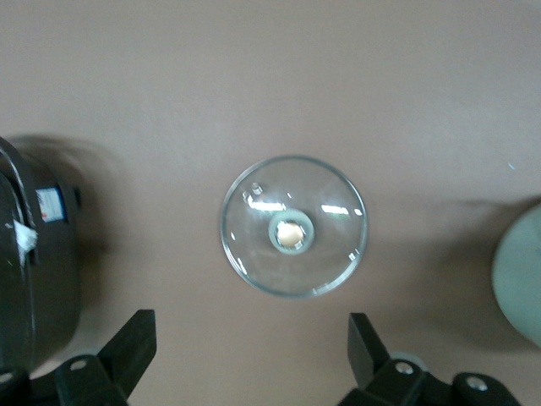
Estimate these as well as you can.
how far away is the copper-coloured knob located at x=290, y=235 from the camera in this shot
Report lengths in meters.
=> 0.488m or so.
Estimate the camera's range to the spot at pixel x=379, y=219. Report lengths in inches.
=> Close to 21.0in.
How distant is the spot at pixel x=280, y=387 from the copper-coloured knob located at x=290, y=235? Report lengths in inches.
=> That's roughly 11.6in.
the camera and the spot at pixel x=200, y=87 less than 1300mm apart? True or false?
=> true
